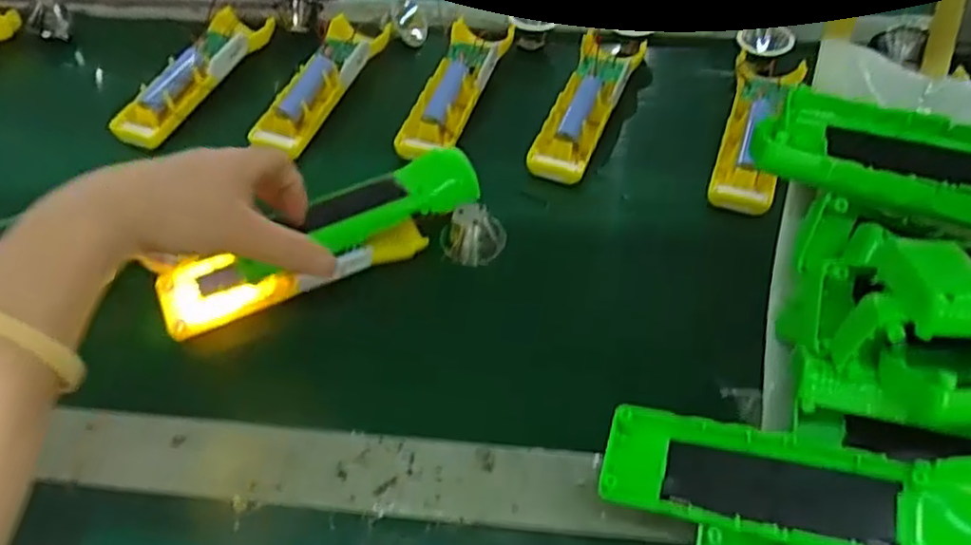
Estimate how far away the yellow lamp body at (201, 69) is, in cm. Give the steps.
Opposite edges: (135, 145), (272, 16)
Actual size ≈ 15.3 cm
Size in pixels = √((272 − 135)² + (145 − 16)²) = 188 px
Focal length ≈ 700 px
Distance from the camera = focal length × actual size ÷ size in pixels = 700 × 15.3 ÷ 188 = 57.0 cm
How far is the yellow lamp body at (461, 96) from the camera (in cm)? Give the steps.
Opposite edges: (472, 29), (406, 159)
Actual size ≈ 11.6 cm
Size in pixels = √((472 − 406)² + (159 − 29)²) = 146 px
Distance from the camera = focal length × actual size ÷ size in pixels = 700 × 11.6 ÷ 146 = 55.6 cm
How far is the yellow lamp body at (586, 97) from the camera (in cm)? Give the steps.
Opposite edges: (620, 39), (553, 181)
Actual size ≈ 12.2 cm
Size in pixels = √((620 − 553)² + (181 − 39)²) = 157 px
Distance from the camera = focal length × actual size ÷ size in pixels = 700 × 12.2 ÷ 157 = 54.4 cm
